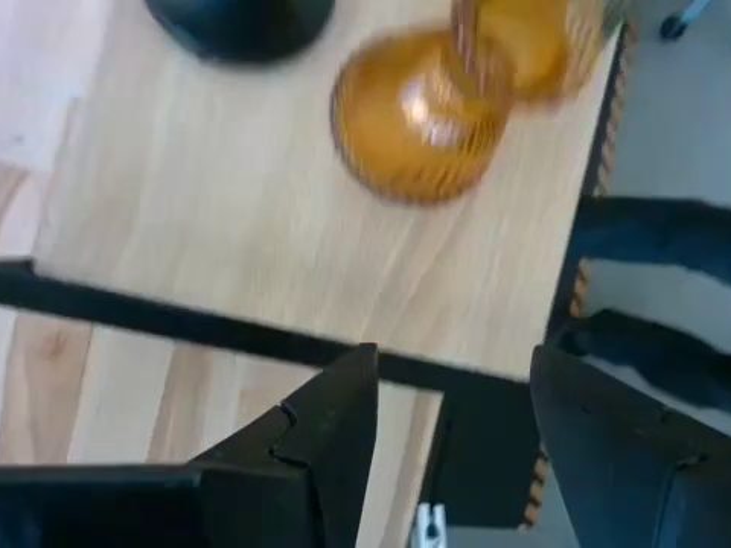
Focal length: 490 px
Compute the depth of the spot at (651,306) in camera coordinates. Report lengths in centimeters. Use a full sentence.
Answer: The range from the camera to the spot at (651,306) is 139.2 centimeters.
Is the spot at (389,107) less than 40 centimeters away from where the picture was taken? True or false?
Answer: true
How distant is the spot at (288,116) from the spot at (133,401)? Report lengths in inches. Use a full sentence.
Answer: Taking depth into account, the spot at (133,401) and the spot at (288,116) are 8.9 inches apart.
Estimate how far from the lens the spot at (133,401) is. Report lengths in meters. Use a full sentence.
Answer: The depth of the spot at (133,401) is 0.324 meters.
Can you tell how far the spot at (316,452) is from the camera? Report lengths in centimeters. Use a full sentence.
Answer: The spot at (316,452) is at a depth of 6.2 centimeters.
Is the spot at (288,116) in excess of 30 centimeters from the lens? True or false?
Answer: false
